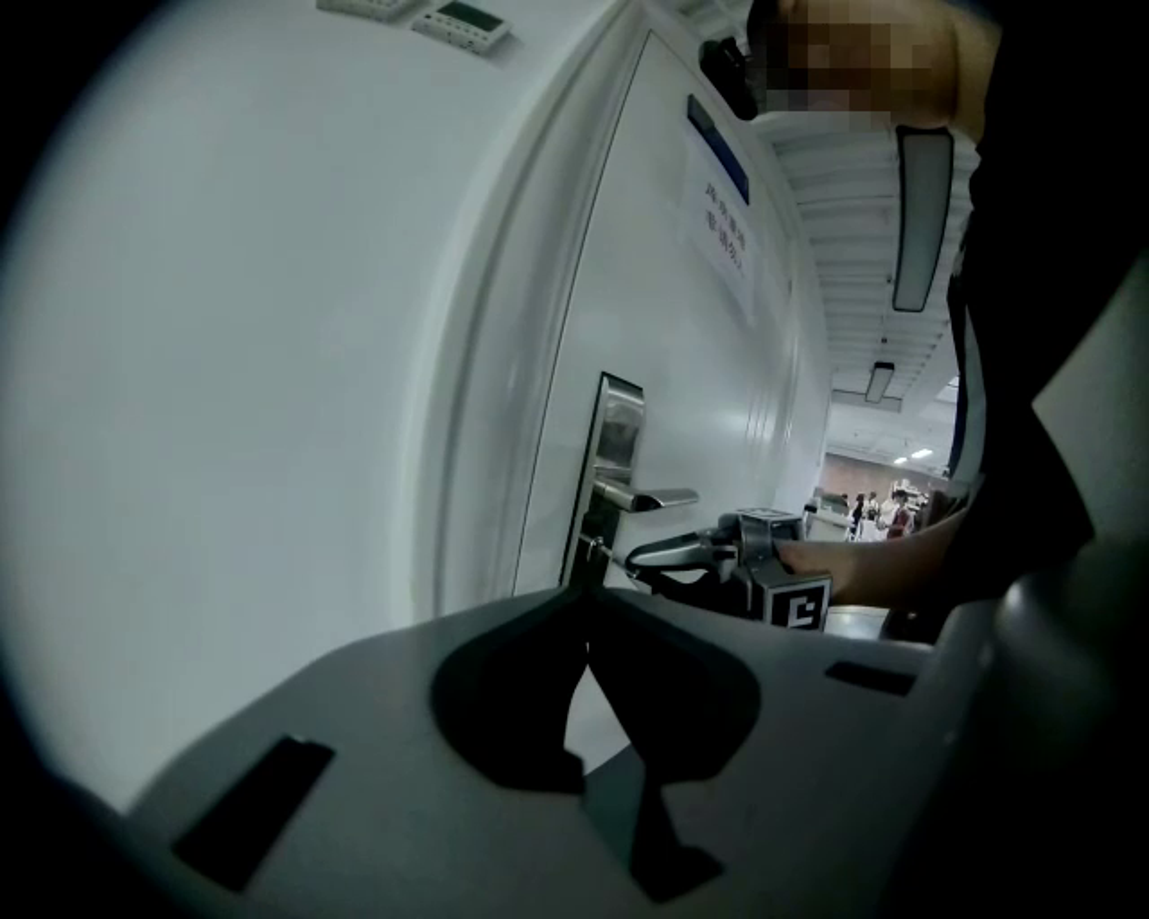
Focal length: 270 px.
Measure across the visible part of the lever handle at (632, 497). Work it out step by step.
Actual size ≈ 10.7 cm
Endpoints: (595, 493), (684, 504)
Size in the image = √((684 - 595)² + (504 - 493)²) = 90 px
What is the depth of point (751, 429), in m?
0.616
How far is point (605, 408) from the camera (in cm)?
28.9
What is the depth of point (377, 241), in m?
0.128
